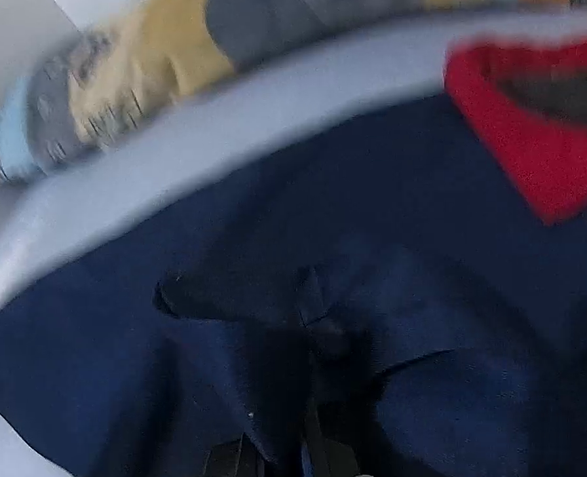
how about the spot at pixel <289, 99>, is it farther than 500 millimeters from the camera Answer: nope
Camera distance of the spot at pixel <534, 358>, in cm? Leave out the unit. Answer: 10.8
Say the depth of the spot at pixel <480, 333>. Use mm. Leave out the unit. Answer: 122
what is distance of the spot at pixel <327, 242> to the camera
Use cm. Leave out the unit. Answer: 18.2
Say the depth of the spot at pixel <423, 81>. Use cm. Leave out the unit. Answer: 25.6
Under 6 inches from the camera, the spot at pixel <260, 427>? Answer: yep
